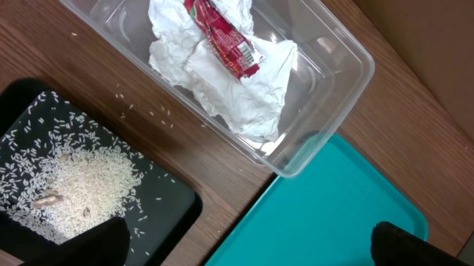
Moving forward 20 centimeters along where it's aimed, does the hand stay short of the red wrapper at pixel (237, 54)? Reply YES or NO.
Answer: YES.
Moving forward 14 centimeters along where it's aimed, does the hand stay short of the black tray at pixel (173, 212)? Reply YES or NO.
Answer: YES.
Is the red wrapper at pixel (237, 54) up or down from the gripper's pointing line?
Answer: Up.
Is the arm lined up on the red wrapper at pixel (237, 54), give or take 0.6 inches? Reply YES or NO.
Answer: NO.
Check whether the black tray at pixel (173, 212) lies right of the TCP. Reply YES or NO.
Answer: NO.
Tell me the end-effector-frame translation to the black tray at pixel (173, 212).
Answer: 11.5 centimeters left; 18.7 centimeters down; 21.9 centimeters forward.
